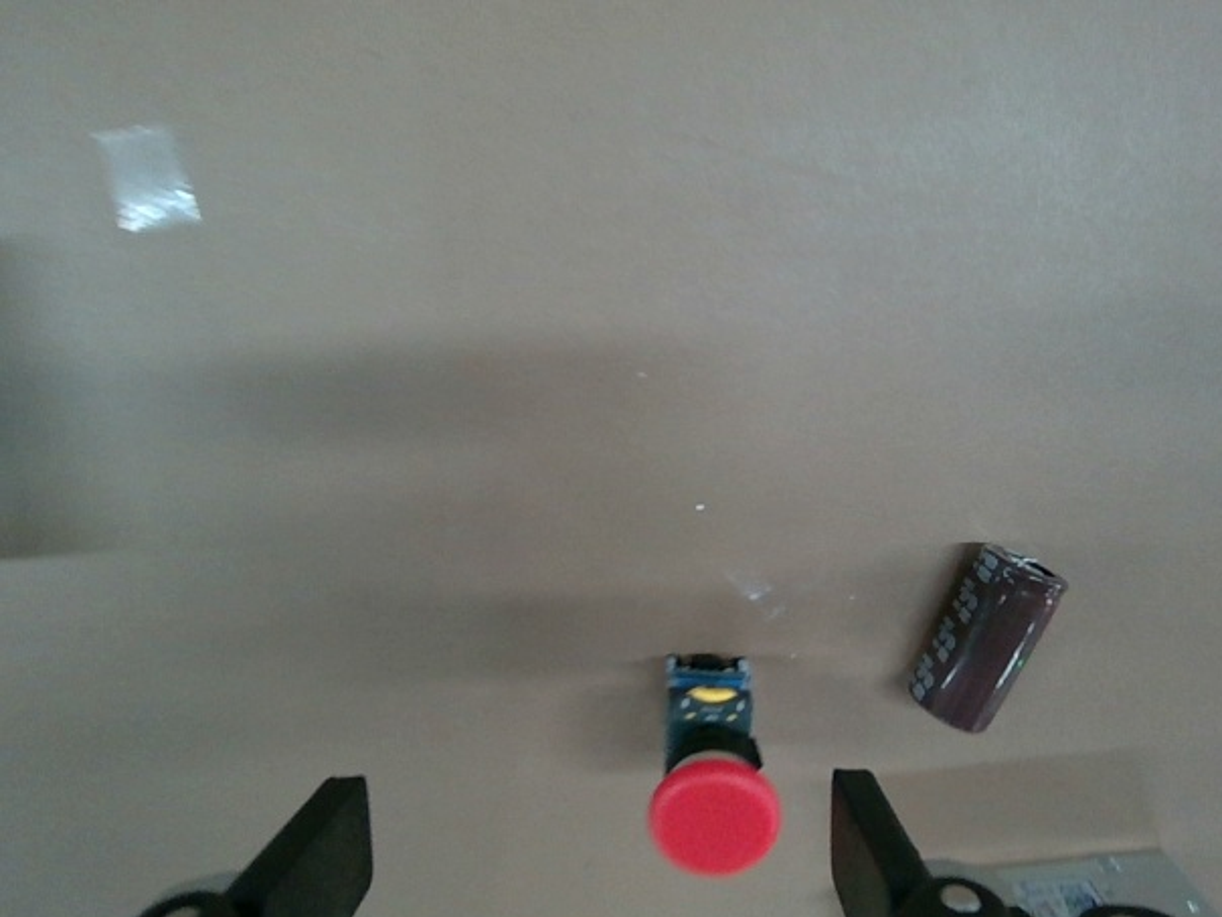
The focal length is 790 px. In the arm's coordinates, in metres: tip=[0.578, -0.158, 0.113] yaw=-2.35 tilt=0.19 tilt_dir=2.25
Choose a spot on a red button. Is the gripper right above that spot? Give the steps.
Red button: pixel (713, 814)
Where the gripper would land: (631, 572)
Offset right in the picture ≈ 0.026 m
Offset up in the picture ≈ -0.046 m
Picture right, in the arm's axes = (cos(yaw), sin(yaw)) = (cos(-2.35), sin(-2.35)) = (-0.703, -0.711)
Picture up, in the arm's axes = (-sin(yaw), cos(yaw)) = (0.711, -0.703)
Move = offset right × picture right + offset up × picture up = 0.026 × (-0.703, -0.711) + (-0.046) × (0.711, -0.703) = (-0.051, 0.014) m
Target = tip + move = (0.578, -0.158) + (-0.051, 0.014) = (0.527, -0.144) m
Length of the move = √((-0.051)² + 0.014²) = 0.053 m
Lined up (within 0.02 m)? 0.053 ≥ 0.02, so no
